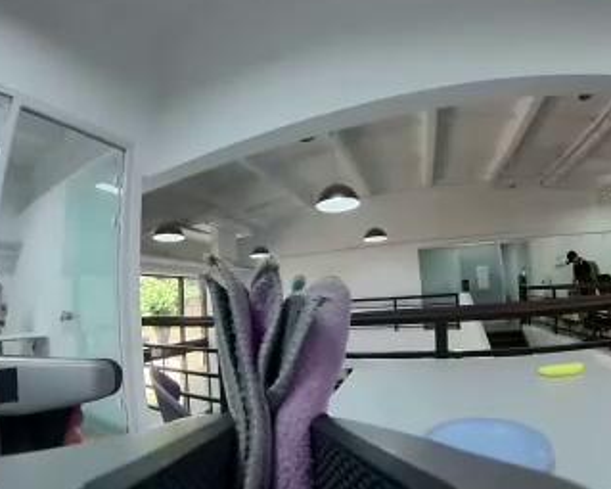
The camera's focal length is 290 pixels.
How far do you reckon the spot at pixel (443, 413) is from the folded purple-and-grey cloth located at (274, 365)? 80.8 centimetres
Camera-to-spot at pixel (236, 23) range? 226.5 centimetres
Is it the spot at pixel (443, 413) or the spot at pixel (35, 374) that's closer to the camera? the spot at pixel (35, 374)
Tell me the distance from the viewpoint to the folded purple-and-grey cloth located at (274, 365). 9.9 centimetres
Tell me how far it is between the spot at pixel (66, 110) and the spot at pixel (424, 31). 250.4 centimetres
